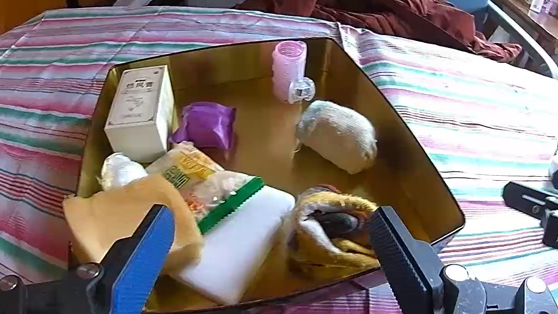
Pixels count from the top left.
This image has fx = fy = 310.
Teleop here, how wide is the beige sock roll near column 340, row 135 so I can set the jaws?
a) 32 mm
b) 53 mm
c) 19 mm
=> b
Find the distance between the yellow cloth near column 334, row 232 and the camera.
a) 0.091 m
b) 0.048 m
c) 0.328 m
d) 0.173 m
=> d
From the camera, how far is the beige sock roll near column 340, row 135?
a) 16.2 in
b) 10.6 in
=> b
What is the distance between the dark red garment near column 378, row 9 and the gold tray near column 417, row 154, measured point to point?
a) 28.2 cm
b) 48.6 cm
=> b
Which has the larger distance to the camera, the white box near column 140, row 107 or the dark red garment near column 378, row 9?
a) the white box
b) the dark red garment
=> b
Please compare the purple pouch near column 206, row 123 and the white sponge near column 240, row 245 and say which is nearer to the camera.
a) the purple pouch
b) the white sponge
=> b
